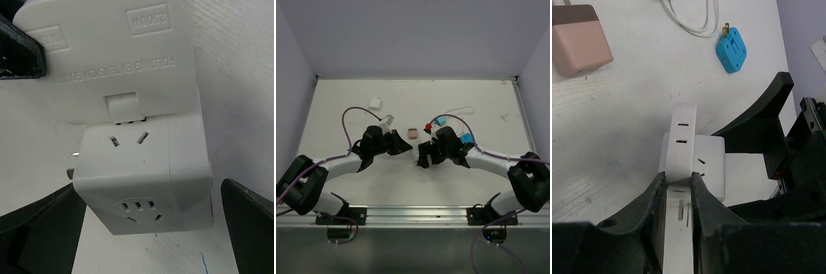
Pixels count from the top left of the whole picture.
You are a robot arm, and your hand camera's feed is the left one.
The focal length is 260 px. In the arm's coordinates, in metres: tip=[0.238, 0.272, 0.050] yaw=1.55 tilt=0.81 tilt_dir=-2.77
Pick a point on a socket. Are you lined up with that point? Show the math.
Socket: at (145, 173)
Where the gripper would land if lowered vertically: (154, 185)
Offset right in the picture ≈ 0.015 m, after correcting for the viewing angle (in raw pixels, the point is left of the landing spot)
Offset up in the picture ≈ 0.017 m
Picture right, in the arm's axes = (cos(yaw), sin(yaw)) = (cos(1.55), sin(1.55)) = (0.021, 1.000)
Picture up, in the arm's axes = (-sin(yaw), cos(yaw)) = (-1.000, 0.021)
Move = offset right × picture right + offset up × picture up = 0.015 × (0.021, 1.000) + 0.017 × (-1.000, 0.021) = (-0.017, 0.015) m
New position = tip + move = (0.238, 0.272) + (-0.017, 0.015) = (0.221, 0.287) m
Distance to move = √((-0.017)² + 0.015²) = 0.023 m
Lined up (within 0.02 m)? 0.023 ≥ 0.02, so no
